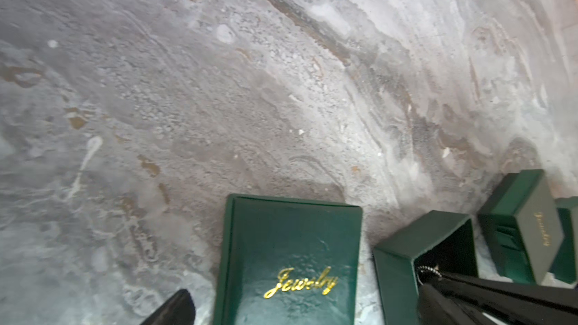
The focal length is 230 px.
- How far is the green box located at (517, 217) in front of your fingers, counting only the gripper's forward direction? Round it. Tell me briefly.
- It's 0.11 m.
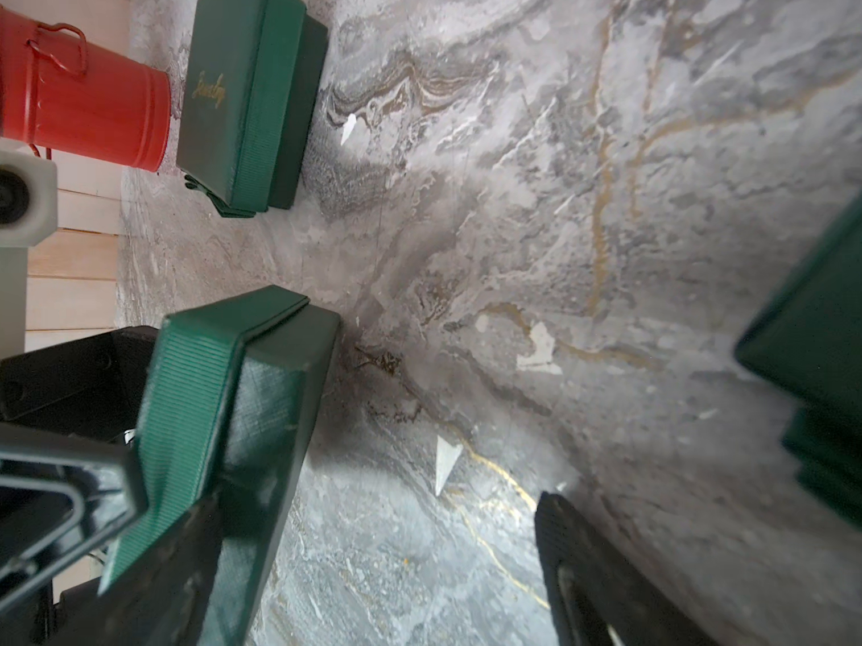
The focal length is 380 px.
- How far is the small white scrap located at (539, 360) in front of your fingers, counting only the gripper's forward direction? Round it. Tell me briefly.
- It's 0.03 m.
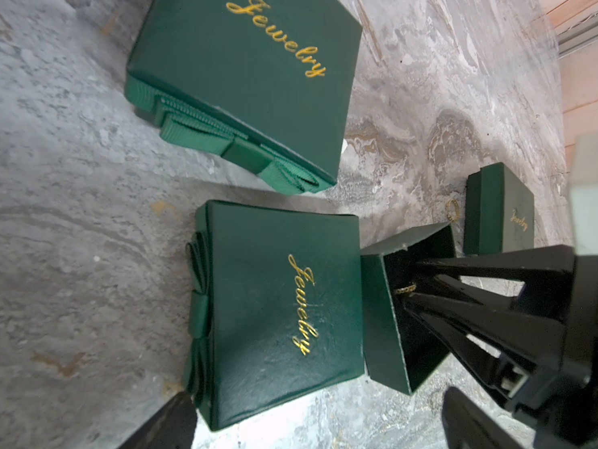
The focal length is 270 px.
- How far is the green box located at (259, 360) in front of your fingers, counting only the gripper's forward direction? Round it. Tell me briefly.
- It's 0.02 m.
